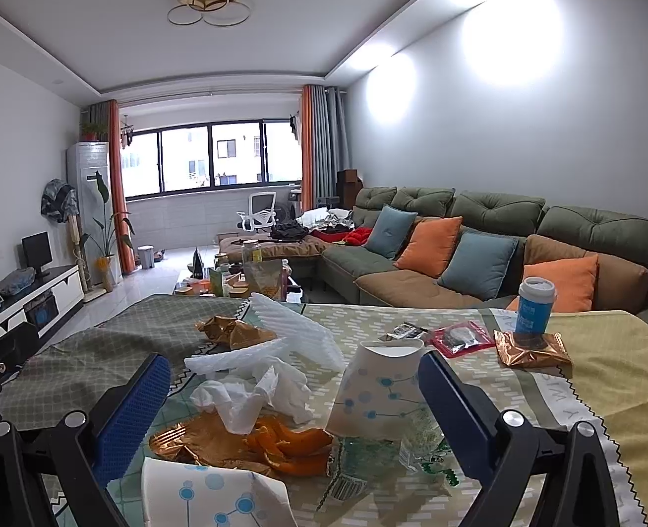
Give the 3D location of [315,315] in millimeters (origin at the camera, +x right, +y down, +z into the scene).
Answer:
(-12, 75, 437)

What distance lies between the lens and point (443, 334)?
0.38 m

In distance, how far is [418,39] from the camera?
221.7 cm

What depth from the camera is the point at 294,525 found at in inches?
4.17

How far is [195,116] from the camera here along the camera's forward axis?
14.128ft

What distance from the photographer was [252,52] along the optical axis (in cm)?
256.8

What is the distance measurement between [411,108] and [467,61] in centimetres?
84.0

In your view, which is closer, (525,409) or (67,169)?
(525,409)

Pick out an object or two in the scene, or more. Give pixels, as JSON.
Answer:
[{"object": "window", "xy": [211, 155]}, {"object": "patterned tablecloth", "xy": [595, 348]}]

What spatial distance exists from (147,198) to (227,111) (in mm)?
1950

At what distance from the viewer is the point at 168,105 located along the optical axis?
12.198 feet

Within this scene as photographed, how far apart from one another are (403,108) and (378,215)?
1134 mm

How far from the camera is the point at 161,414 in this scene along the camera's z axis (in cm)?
22.6

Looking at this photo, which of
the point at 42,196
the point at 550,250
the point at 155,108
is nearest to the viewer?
the point at 550,250

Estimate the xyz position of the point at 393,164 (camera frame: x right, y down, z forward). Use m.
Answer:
(0.732, -1.005, 2.974)

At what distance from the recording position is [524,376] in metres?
0.27

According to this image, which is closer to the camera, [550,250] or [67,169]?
[550,250]

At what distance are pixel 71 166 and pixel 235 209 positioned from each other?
2733 millimetres
